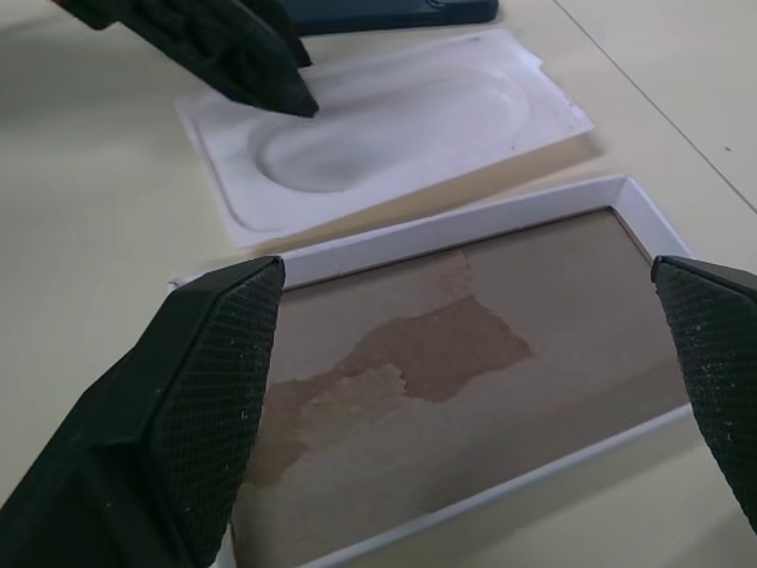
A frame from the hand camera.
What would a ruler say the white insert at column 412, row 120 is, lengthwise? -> about 6.8 in
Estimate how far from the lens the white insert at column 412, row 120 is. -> about 10.1 in
